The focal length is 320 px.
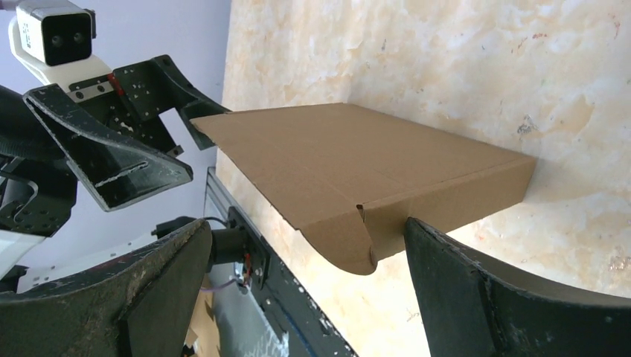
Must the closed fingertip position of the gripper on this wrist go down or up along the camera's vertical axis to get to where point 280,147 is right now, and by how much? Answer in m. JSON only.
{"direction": "up", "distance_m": 0.041}

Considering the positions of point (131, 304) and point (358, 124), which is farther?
point (358, 124)

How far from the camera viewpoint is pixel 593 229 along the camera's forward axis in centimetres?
17.3

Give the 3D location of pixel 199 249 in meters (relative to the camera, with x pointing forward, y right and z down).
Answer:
(0.133, -0.048, 0.029)

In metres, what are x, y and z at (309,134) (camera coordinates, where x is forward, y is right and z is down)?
(0.224, -0.005, -0.032)

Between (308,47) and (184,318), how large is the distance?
376 millimetres

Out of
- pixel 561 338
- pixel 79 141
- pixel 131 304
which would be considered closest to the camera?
pixel 561 338

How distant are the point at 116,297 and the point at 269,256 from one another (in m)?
0.456

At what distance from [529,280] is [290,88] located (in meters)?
0.421

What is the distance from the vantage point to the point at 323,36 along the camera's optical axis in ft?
1.274

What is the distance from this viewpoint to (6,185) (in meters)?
0.329

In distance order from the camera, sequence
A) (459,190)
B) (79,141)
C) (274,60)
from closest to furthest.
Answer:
(459,190), (79,141), (274,60)

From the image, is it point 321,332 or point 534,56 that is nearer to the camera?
point 534,56

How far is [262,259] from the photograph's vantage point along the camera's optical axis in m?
0.528

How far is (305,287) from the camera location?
0.433 metres

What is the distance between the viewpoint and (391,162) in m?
0.177

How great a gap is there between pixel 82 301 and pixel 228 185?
65.5 cm

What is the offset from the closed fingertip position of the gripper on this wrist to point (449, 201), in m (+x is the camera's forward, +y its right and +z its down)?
(0.009, 0.070, -0.010)

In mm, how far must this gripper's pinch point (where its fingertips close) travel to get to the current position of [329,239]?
25

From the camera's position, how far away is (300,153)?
0.620 feet

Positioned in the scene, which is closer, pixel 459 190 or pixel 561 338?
pixel 561 338

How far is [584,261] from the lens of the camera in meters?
0.176

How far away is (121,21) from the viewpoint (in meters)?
0.631

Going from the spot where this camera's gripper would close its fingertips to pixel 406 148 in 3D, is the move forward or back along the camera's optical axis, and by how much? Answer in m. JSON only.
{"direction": "forward", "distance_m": 0.054}

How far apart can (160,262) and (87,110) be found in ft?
0.784

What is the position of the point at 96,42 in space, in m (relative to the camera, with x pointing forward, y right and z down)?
(0.622, -0.429, -0.271)

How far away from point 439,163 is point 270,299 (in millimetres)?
411
